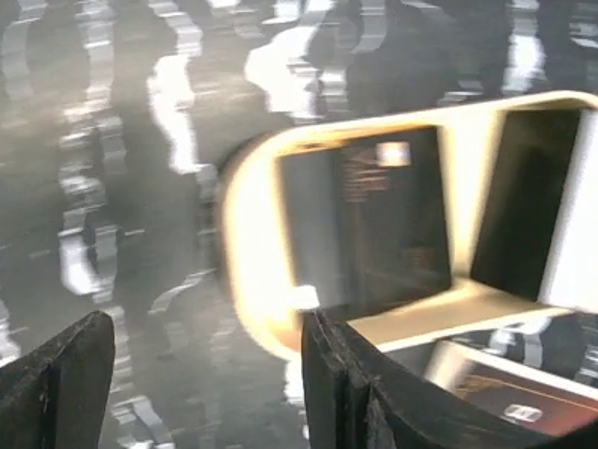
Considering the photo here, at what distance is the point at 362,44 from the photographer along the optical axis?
28.7 centimetres

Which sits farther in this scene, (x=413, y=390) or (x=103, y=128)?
(x=103, y=128)

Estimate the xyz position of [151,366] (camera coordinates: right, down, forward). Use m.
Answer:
(-0.072, 0.069, 0.280)

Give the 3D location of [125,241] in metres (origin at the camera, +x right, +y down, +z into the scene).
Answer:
(-0.080, 0.008, 0.268)

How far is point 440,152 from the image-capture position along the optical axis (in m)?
0.30

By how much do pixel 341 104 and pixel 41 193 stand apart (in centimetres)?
14.5

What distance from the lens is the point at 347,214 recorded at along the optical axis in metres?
0.28

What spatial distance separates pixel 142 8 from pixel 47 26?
0.135 feet

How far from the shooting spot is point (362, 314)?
283mm

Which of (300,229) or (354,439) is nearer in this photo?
(354,439)

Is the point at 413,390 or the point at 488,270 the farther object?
the point at 488,270

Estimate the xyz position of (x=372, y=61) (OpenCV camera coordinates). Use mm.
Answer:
(34, -77, 290)

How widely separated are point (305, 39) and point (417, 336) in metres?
0.14

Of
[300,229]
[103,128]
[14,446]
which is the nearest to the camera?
[14,446]

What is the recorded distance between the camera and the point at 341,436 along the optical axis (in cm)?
10.1

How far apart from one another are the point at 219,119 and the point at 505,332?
0.20 meters

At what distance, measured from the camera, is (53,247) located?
0.26 m

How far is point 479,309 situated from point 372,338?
2.29 inches

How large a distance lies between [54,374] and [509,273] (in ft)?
0.81

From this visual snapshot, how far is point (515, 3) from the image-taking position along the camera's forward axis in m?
0.31

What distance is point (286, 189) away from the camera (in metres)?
0.28

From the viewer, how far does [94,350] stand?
11.9cm

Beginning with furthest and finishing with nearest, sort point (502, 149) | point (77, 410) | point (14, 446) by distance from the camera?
1. point (502, 149)
2. point (77, 410)
3. point (14, 446)
